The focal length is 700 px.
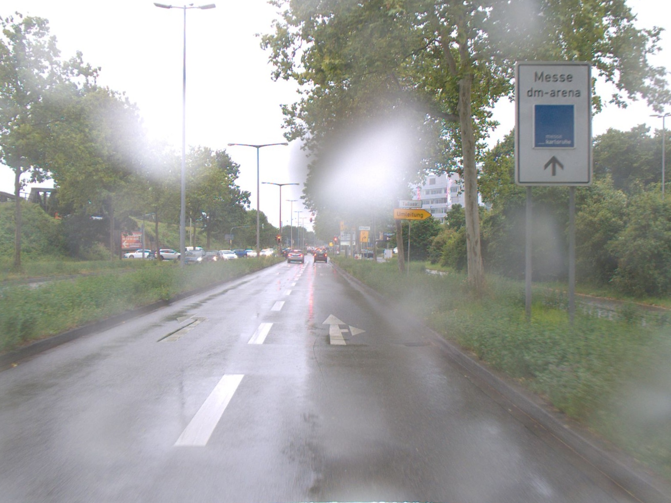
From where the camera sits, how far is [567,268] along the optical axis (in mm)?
32399

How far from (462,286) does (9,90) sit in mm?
25708

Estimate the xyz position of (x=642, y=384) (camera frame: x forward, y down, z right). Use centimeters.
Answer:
(561, 101, 246)

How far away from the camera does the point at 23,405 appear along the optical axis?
9304 millimetres

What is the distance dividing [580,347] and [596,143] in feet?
14.0

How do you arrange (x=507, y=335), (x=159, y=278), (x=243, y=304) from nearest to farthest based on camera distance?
(x=507, y=335) → (x=243, y=304) → (x=159, y=278)

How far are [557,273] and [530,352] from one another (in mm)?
26682

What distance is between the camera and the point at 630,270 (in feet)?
72.0

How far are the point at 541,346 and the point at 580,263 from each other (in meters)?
23.2

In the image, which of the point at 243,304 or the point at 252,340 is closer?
the point at 252,340

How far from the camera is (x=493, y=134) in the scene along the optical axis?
33.4 ft

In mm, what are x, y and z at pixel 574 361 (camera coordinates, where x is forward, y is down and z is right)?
(6576, 987, 2237)

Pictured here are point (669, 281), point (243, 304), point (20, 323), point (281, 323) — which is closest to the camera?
point (20, 323)

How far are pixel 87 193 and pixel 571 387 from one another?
42731mm

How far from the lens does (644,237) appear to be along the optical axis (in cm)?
2318

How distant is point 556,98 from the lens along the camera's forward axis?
1006 centimetres

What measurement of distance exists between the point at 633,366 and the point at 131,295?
469 inches

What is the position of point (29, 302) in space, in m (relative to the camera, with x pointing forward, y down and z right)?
(10.14, 0.70, -4.47)

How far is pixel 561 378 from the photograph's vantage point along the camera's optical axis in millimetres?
6567

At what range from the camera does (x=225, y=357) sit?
964 cm

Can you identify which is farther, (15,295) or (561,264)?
(561,264)

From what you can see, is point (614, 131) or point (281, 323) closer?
point (614, 131)

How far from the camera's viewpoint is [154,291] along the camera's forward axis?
19067mm
